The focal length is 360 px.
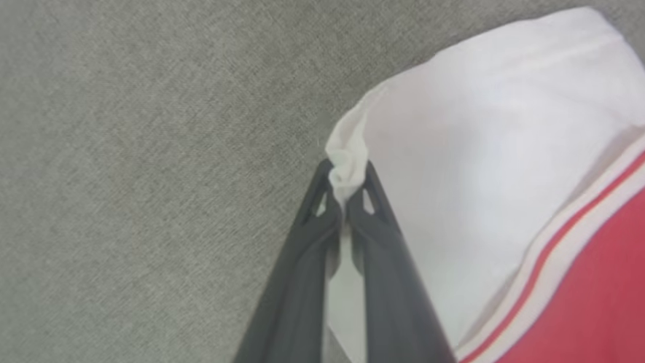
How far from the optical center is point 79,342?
199mm

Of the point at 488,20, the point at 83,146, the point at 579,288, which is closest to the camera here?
the point at 488,20

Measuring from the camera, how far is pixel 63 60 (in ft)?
0.536

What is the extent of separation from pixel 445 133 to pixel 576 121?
0.049m

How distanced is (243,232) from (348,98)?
0.074 m

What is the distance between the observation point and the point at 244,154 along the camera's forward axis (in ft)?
0.503

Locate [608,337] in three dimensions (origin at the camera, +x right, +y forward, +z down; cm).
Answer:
(12.4, 14.6, 6.9)

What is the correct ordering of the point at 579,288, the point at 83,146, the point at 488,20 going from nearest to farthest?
the point at 488,20, the point at 579,288, the point at 83,146

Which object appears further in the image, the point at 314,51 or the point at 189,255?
the point at 189,255

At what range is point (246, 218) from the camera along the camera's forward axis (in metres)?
0.161

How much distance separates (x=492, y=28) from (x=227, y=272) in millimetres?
150

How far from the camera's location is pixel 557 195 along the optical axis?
0.129 meters

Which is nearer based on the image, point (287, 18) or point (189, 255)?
point (287, 18)

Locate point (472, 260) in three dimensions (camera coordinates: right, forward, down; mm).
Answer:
(60, 141, 32)

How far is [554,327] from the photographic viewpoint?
5.73 inches

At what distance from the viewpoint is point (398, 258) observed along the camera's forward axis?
0.073 metres

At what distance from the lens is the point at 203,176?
0.160 meters

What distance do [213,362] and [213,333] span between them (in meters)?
0.016

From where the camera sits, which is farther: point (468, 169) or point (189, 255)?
point (189, 255)

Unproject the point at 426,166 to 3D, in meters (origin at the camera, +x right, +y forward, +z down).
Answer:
(0.041, 0.135, -0.006)

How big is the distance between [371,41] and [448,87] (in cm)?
3.4

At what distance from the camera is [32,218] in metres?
0.186

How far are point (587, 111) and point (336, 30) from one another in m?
0.099
